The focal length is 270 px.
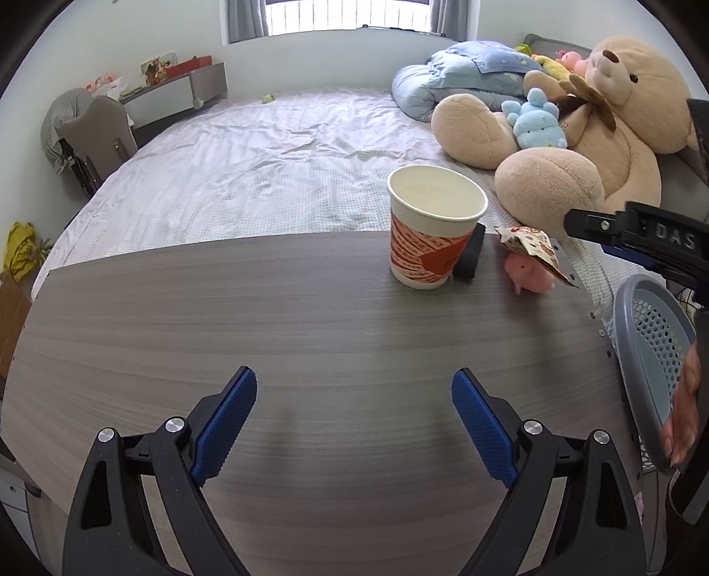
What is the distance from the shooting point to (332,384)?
16.9cm

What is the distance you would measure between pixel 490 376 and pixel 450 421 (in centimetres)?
4.6

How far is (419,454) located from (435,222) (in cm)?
14.0

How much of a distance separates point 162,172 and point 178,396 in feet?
2.460

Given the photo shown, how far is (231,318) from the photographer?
0.197 m

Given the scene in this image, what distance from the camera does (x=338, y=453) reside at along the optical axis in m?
0.142

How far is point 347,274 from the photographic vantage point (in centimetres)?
22.5

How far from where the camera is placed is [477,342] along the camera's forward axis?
188mm

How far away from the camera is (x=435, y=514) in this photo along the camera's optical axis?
0.117m

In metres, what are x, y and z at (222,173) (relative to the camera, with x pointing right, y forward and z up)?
(-0.314, 0.541, 0.292)

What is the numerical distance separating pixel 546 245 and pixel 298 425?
217mm

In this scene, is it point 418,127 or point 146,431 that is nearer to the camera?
point 146,431

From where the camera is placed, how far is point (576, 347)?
0.593 ft

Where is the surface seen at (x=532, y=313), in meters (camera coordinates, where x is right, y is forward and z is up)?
(0.156, 0.203, -0.015)

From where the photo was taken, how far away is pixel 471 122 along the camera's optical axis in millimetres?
487
